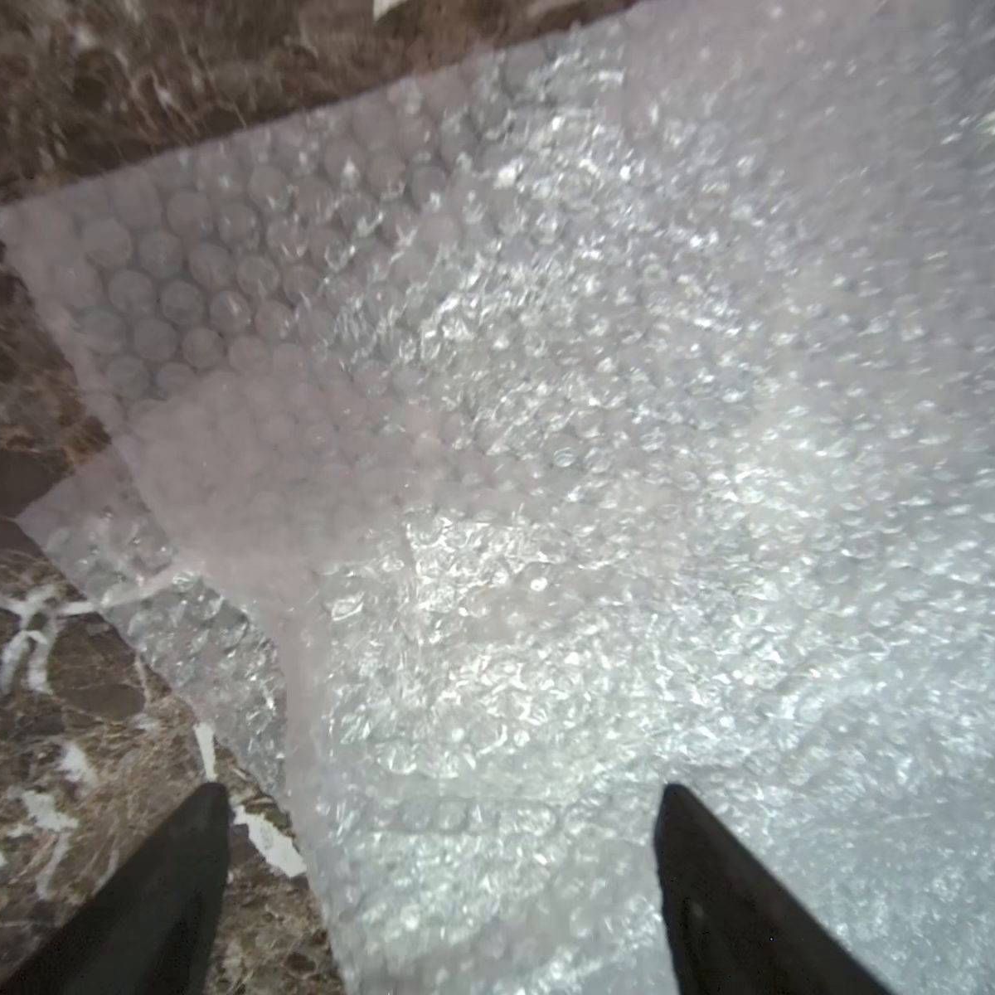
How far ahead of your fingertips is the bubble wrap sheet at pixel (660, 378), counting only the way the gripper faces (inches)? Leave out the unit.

4

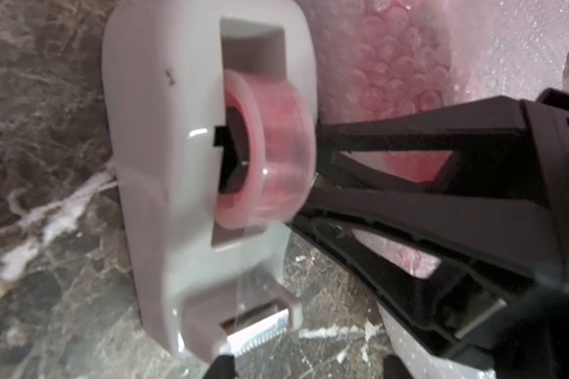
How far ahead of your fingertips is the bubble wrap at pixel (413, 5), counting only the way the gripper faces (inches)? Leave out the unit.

4

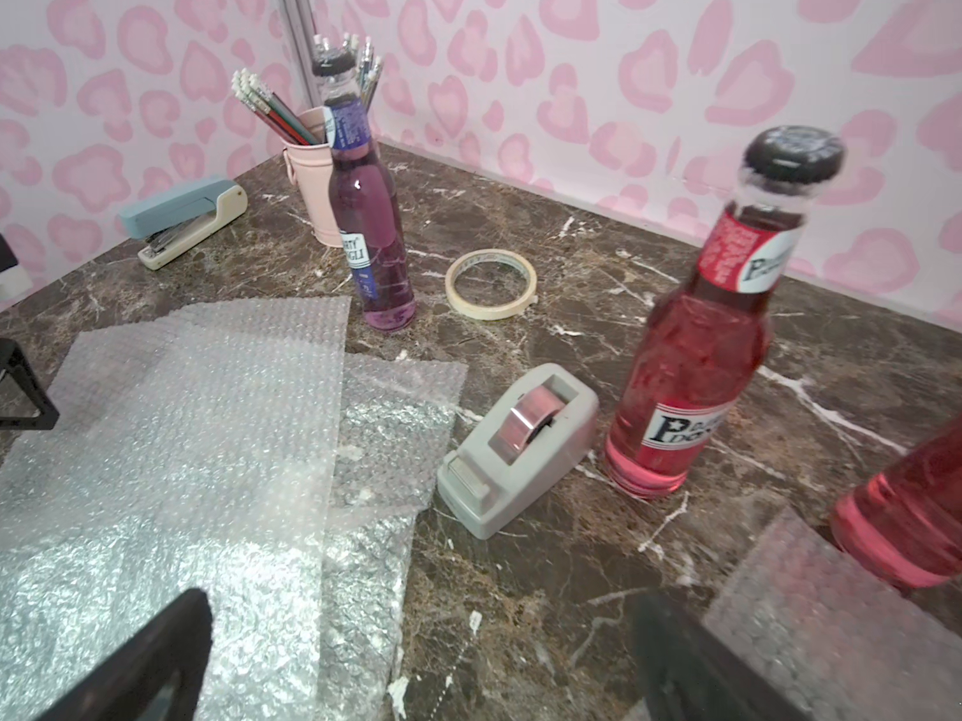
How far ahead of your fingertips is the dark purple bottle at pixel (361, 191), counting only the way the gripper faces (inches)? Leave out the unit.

11

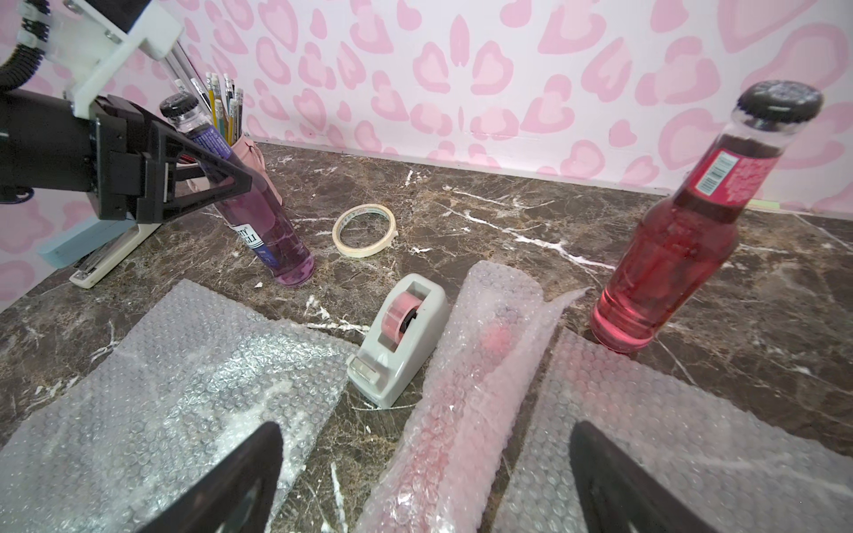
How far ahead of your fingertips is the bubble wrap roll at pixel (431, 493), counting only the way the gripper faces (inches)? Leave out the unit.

2

